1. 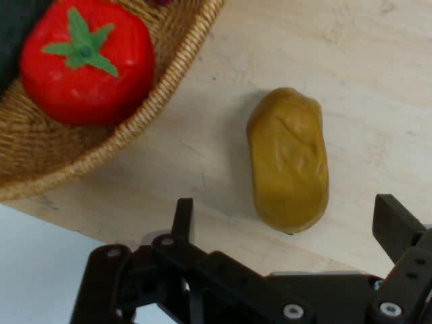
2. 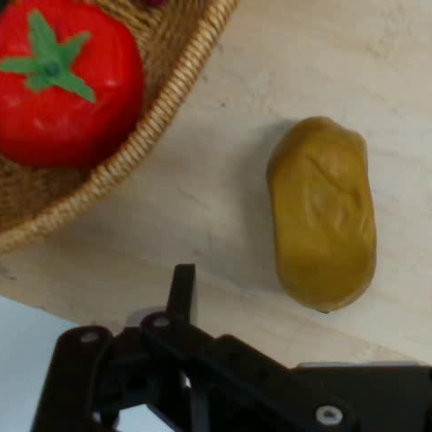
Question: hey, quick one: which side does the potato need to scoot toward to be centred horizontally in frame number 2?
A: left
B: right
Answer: A

